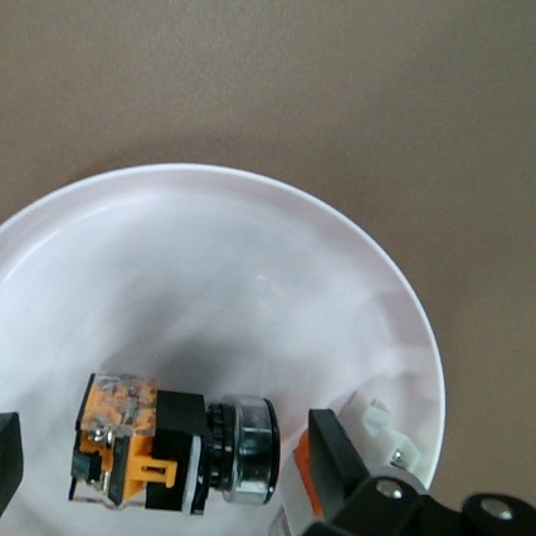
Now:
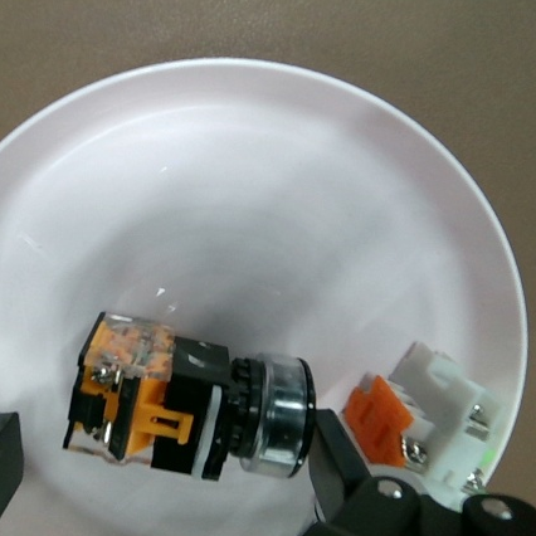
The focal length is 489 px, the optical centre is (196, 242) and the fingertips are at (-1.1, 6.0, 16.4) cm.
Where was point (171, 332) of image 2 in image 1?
[154, 387]
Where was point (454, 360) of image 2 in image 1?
[387, 408]
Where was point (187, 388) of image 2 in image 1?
[170, 440]
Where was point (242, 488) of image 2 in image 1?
[215, 520]
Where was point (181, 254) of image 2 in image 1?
[155, 316]
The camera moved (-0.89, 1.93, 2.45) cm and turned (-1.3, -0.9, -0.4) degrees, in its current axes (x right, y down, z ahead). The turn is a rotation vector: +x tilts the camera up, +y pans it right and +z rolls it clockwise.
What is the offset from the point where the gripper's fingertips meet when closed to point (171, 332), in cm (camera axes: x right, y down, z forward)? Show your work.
Match in image 1: (154, 387)
Lens distortion: small
With the camera's turn undone = (154, 387) rotated by (1.3, 0.9, 0.4) degrees = (161, 375)
Parallax in y = 375 - 332 = 43 px
Pixels from centre = 375 - 242 = 133 px
Depth = (focal length · move down - pixels from centre · move ahead) / parallax = (489 · 1.93 - 133 · 2.45) / 43 = (943.77 - 325.85) / 43 = 617.92 / 43 = 14.4 cm
Right of the camera = (x - centre x) · depth / focal length = (171 - 196) · 14.4 / 489 = -0.7 cm
Down from the camera = (y - centre y) · depth / focal length = (332 - 242) · 14.4 / 489 = 2.7 cm
From the fingertips = (right, down, depth) - fingertips = (-0.7, 2.7, 14.4) - (-1.1, 6.0, 16.4) = (0.4, -3.3, -2.0) cm
Would closing now pinch that exact spot? no
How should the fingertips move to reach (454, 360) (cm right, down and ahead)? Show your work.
Match in image 1: (387, 408)
Lens distortion: small
With the camera's turn undone = (387, 408) rotated by (1.3, 0.9, 0.4) degrees = (393, 398)
Parallax in x = 393 - 454 = -61 px
Pixels from centre = 393 - 196 = 197 px
Depth = (focal length · move right - pixels from centre · move ahead) / parallax = (489 · (-0.89) - 197 · 2.45) / (-61) = (-435.21 - 482.65) / (-61) = -917.86 / (-61) = 15.0 cm
Right of the camera = (x - centre x) · depth / focal length = (454 - 196) · 15.0 / 489 = 7.9 cm
Down from the camera = (y - centre y) · depth / focal length = (360 - 242) · 15.0 / 489 = 3.6 cm
From the fingertips = (right, down, depth) - fingertips = (7.9, 3.6, 15.0) - (-1.1, 6.0, 16.4) = (9.0, -2.4, -1.4) cm
Would closing now pinch that exact spot? no
